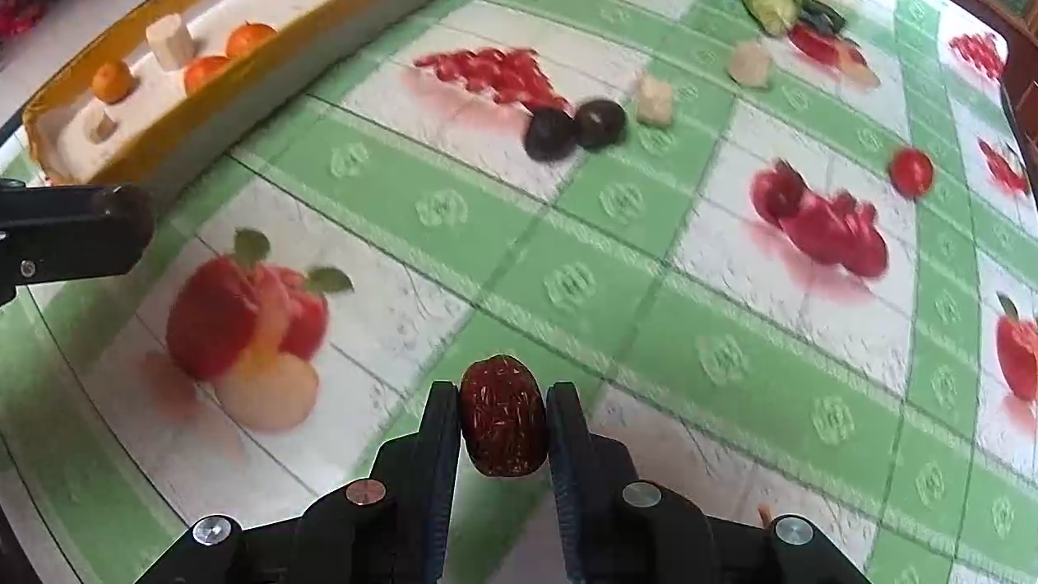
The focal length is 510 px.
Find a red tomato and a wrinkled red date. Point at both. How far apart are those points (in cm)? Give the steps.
Red tomato: pixel (910, 170), depth ≈ 22.0 cm
Wrinkled red date: pixel (502, 429), depth ≈ 11.1 cm
Difference in the image plane ≈ 26.1 cm
Depth difference = 22.0 - 11.1 = 10.9 cm
Total distance = sqrt(difference in the image plane^2 + depth difference^2) = sqrt(26.1^2 + 10.9^2) = 28.3 cm
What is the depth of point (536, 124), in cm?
22.6
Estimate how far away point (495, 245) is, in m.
0.21
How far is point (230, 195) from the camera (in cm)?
22.7
